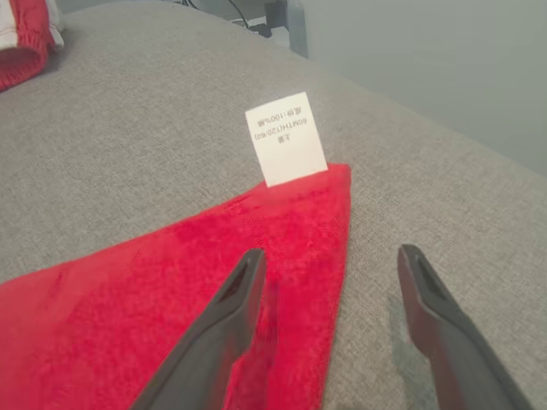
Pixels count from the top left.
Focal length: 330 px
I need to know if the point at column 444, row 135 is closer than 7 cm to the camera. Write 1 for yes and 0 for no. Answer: 0
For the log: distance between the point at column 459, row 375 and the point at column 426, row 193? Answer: 10.6 cm
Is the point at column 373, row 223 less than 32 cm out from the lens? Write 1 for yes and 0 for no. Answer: 1
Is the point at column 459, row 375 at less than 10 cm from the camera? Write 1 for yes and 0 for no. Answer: 1
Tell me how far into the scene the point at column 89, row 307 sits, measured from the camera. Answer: 13.5 cm
